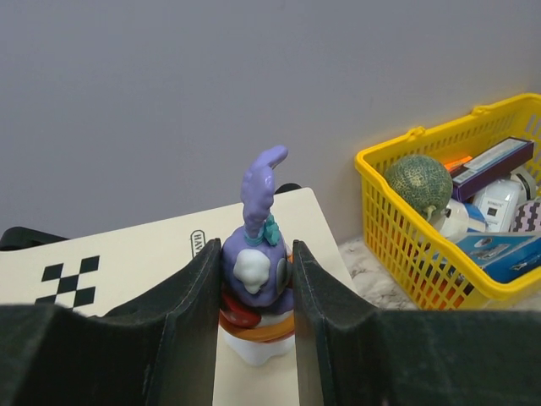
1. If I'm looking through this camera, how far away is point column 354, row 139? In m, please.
The camera is 0.575 metres from point column 354, row 139.
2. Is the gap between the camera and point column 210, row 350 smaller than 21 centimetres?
yes
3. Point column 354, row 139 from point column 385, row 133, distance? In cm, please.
approx 6.7 centimetres
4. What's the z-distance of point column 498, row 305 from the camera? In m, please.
That's 0.471 metres.
